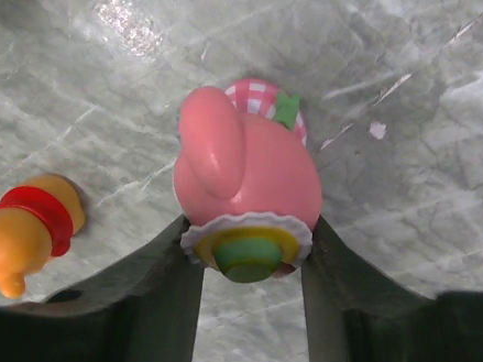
How far are the gripper fingertips from the orange bear figurine located at (29,228) (metres)? No need to be exact. Tell me briefly.
=> Close to 0.07 m.
Looking at this frame, how far are the fingertips from the pink figurine located at (245,177) (metres)? No need to be exact. Tell me briefly.
=> 0.05 m, roughly.
